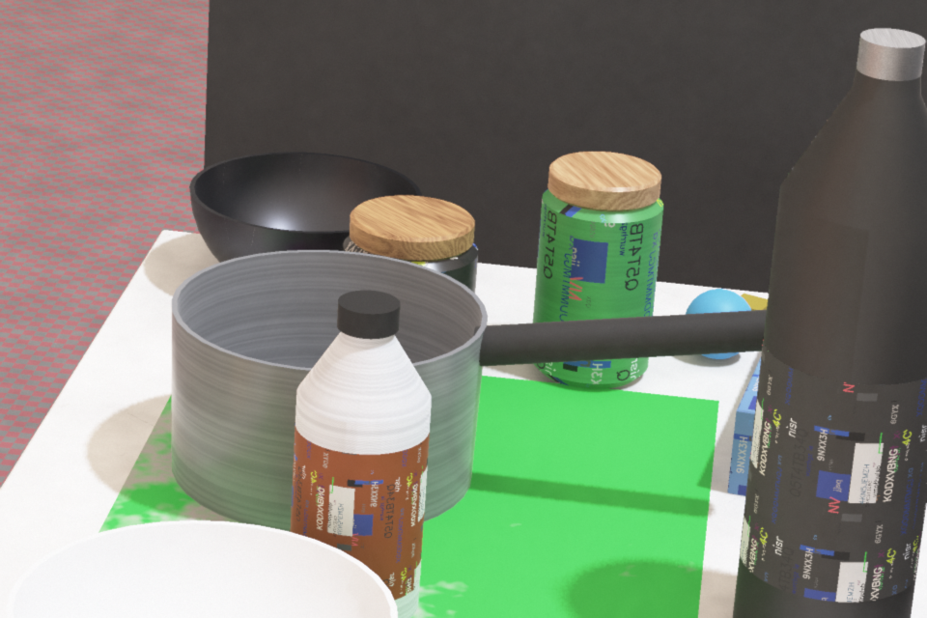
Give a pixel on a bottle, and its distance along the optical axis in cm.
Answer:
(365, 447), 140.8 cm

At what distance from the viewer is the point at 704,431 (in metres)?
1.692

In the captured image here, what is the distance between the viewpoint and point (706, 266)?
209.6 cm

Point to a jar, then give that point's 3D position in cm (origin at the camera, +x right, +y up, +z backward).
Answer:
[598, 254], at (7.8, 3.1, -169.8)

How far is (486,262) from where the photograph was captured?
6.942 feet

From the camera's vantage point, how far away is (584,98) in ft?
6.761

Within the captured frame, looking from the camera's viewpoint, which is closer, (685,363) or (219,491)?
(219,491)

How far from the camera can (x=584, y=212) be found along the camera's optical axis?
5.559ft

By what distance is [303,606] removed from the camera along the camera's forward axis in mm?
1403

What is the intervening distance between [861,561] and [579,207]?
356 mm

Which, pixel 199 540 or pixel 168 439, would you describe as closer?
pixel 199 540

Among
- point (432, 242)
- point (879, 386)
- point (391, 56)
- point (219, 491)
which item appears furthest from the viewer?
point (391, 56)

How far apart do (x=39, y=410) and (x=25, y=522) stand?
165.8cm

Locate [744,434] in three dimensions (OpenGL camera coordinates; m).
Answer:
(0.153, -0.068, -1.602)

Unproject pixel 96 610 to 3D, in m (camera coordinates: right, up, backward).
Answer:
(-0.174, -0.143, -1.391)

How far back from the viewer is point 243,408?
1.520 metres

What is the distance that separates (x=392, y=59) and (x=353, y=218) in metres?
0.380

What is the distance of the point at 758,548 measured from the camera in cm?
143.6

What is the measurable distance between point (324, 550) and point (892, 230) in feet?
1.010
